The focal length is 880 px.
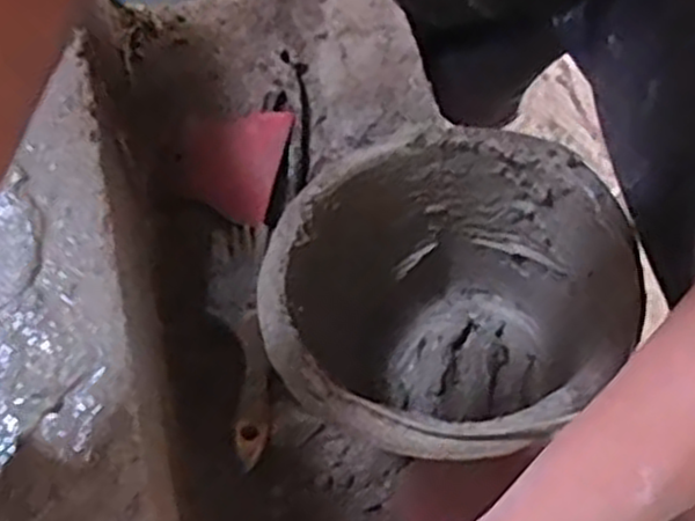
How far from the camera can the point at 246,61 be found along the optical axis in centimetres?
89.1

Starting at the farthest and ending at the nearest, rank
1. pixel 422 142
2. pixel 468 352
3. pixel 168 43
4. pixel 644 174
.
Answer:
pixel 168 43
pixel 468 352
pixel 422 142
pixel 644 174

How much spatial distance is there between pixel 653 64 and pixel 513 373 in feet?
0.886

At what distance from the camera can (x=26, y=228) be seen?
55.0 centimetres

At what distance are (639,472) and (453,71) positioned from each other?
614 mm

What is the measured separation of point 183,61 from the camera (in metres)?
0.887

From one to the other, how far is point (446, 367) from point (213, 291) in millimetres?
210

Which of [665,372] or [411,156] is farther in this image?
[411,156]

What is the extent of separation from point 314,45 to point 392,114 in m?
0.114

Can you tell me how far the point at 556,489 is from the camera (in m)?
0.404

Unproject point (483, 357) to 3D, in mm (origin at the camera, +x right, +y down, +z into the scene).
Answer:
(112, 80, 722)

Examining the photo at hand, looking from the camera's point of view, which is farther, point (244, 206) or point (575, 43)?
point (244, 206)

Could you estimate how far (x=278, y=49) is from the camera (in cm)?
90.1

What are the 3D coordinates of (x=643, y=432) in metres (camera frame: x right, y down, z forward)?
(0.133, 0.078, 0.393)

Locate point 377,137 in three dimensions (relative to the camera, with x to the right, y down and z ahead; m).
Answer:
(0.029, -0.119, 0.846)

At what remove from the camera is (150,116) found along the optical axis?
2.765 feet

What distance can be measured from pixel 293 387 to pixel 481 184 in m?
0.229

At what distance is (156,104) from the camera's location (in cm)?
85.4

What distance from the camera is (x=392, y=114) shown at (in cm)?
86.2

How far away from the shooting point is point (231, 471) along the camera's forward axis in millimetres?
697

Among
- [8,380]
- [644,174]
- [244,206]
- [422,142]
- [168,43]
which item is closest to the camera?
[8,380]

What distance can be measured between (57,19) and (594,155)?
2.837 ft

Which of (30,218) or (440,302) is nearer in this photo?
(30,218)
